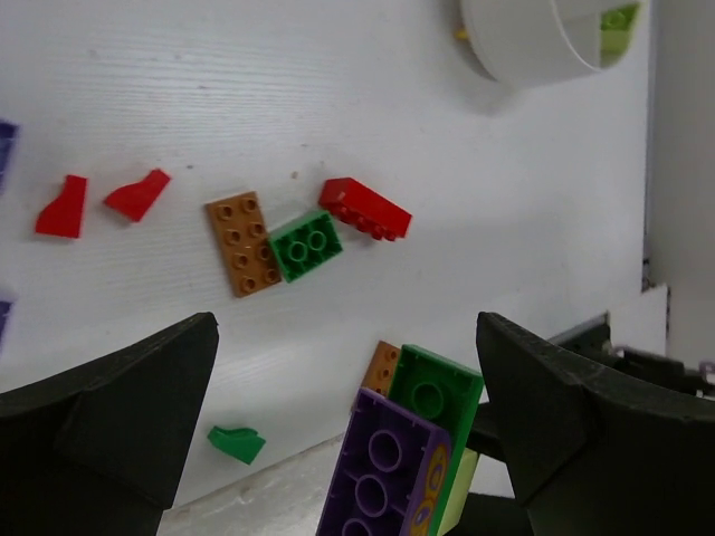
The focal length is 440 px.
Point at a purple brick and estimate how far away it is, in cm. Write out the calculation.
Pixel: (393, 462)
Opposite edges: (337, 461), (439, 492)
Size in the image = √((439 - 337)² + (492 - 461)²) = 107 px
True size ≈ 3.5 cm
Depth = focal length × true size / size in the image = 440 × 3.5 / 107 = 14.4 cm
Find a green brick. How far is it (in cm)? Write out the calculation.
Pixel: (306, 242)
Opposite edges: (277, 258), (334, 230)
Size in the image = √((334 - 277)² + (258 - 230)²) = 64 px
True size ≈ 4.4 cm
Depth = focal length × true size / size in the image = 440 × 4.4 / 64 = 30.3 cm
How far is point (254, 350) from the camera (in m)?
0.303
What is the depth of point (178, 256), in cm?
26.7
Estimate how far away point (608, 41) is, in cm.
36.5
